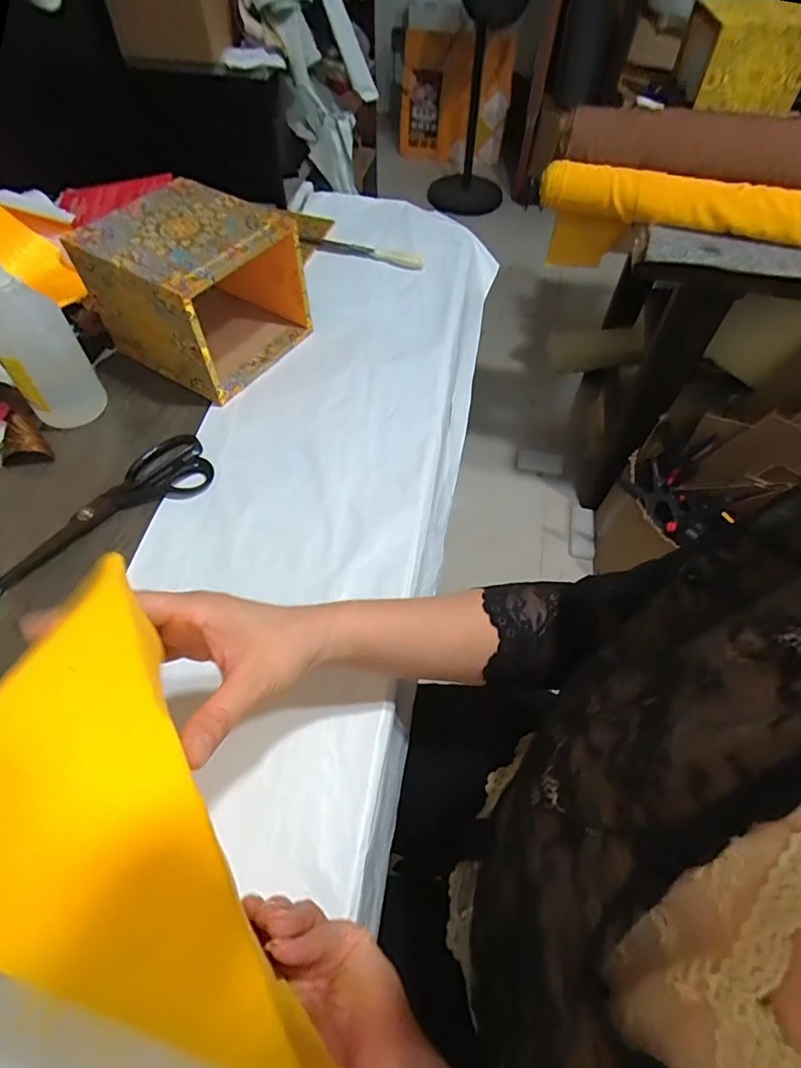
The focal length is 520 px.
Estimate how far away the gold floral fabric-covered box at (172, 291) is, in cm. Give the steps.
Edge pixels: (154, 190), (251, 383)
Physical size ~ 25.8 cm
Size in the image = sqrt((251 - 154)**2 + (383 - 190)**2) = 216 px
Depth = focal length * physical size / size in the image = 520 * 25.8 / 216 = 62.1 cm
